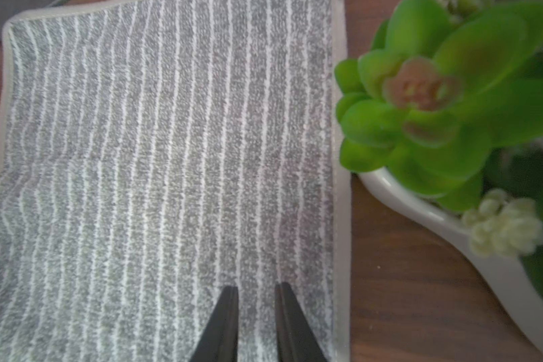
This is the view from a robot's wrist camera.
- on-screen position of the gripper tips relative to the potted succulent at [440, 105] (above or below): below
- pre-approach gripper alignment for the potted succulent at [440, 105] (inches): right 2.0; up 2.9
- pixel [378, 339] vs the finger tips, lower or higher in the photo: lower
